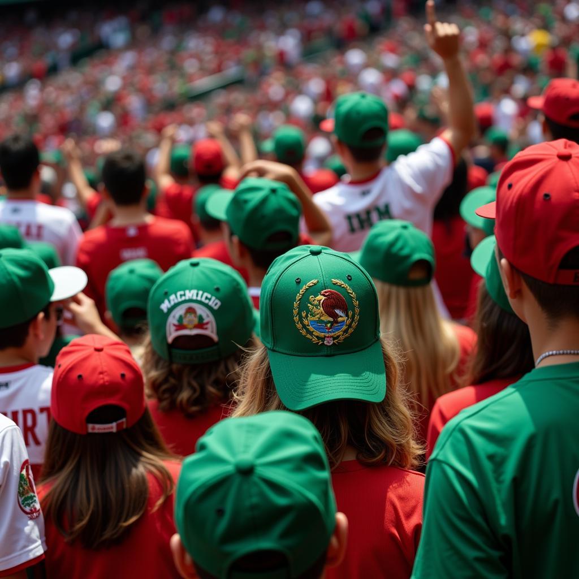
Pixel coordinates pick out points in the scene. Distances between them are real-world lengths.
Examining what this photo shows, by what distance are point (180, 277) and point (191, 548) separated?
4.86 ft

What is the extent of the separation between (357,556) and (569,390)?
0.69 m

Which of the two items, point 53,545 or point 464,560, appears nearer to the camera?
point 464,560

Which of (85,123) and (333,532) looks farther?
(85,123)

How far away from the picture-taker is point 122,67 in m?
28.5

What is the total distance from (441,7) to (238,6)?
10295 millimetres

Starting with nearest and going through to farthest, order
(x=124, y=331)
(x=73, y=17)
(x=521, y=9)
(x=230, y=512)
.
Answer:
(x=230, y=512) < (x=124, y=331) < (x=521, y=9) < (x=73, y=17)

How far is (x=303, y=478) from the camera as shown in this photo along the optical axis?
140 cm

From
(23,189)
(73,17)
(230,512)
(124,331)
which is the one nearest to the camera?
(230,512)

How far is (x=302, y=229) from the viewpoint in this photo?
14.0ft

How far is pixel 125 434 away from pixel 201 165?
457 cm

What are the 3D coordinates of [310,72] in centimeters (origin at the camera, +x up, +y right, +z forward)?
(582, 55, 2041)

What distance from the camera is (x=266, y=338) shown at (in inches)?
82.0

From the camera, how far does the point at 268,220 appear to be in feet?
11.1

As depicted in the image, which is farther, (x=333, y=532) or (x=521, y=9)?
(x=521, y=9)

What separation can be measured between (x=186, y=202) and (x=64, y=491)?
5.38 meters

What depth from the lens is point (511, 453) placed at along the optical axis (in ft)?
4.89

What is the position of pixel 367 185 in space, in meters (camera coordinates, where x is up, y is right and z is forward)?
(0.59, 0.44, 4.29)

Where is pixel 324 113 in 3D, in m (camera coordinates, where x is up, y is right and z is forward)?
(2.84, 0.56, 12.31)

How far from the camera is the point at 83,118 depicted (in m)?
23.3

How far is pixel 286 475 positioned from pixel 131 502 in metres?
0.97

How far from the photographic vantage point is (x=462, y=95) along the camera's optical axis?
162 inches

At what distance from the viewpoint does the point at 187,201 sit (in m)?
7.39
